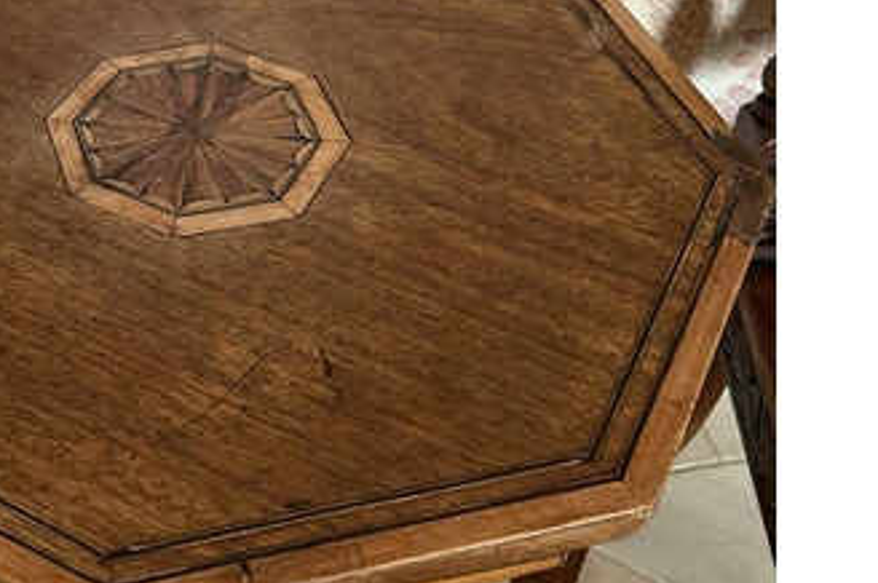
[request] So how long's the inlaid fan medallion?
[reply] 12.0 cm
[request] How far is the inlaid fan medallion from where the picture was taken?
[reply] 78.0 cm
